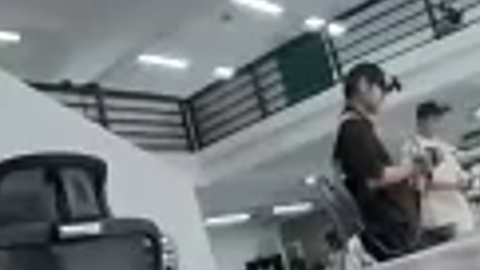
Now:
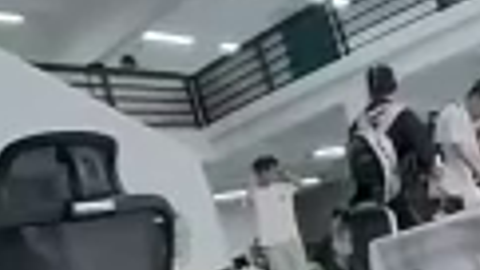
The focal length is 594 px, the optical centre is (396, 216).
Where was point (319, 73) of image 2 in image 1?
[313, 100]
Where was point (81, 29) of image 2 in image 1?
[77, 49]
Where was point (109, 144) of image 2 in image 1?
[98, 167]
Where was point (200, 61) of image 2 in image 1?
[195, 85]
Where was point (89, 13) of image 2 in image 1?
[85, 34]
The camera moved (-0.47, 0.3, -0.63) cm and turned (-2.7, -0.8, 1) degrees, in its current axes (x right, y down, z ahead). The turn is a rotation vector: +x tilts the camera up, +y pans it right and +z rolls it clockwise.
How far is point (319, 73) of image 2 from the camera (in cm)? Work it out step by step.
In image 1: (313, 100)
Lens distortion: small
Corrected for the turn = (313, 100) rotated by (2.7, 0.8, -1) degrees = (318, 72)
Disparity in x = 318 − 319 = -1 px, too small to triangulate
Depth ≈ 698.1 cm
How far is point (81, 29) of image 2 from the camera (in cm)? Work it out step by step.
In image 1: (77, 49)
Lens distortion: too large to triangulate
Depth ≈ 821.3 cm
